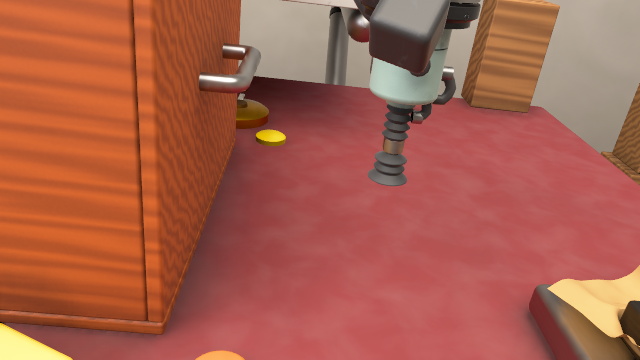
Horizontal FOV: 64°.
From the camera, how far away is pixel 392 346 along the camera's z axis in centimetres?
40.8

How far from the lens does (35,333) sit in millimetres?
379

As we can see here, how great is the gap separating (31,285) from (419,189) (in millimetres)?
456

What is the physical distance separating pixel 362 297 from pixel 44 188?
26.9 cm

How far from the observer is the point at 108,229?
347 mm

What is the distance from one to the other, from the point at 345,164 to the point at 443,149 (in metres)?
0.186

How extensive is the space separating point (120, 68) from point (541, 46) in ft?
2.919

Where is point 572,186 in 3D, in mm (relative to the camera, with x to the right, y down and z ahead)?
(361, 9, 733)

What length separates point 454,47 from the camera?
6.695ft

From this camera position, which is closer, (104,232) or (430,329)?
(104,232)

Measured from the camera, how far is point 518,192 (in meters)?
0.694

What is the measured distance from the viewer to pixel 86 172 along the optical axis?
1.077 ft

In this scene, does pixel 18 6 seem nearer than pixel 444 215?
Yes

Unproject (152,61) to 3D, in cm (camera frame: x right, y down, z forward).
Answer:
(-9.7, -6.9, 29.7)

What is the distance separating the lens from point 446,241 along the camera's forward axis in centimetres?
56.0

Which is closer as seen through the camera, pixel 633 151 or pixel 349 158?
pixel 349 158

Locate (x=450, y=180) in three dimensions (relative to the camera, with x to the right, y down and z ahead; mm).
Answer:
(179, 1, 705)

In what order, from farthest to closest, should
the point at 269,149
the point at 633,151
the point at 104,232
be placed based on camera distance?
the point at 633,151
the point at 269,149
the point at 104,232

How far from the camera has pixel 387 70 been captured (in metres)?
0.279

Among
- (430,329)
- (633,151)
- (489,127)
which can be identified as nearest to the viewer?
(430,329)

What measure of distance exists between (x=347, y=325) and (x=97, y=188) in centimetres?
22.2

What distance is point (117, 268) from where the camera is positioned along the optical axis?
362 millimetres

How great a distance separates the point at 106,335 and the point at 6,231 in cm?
10.4
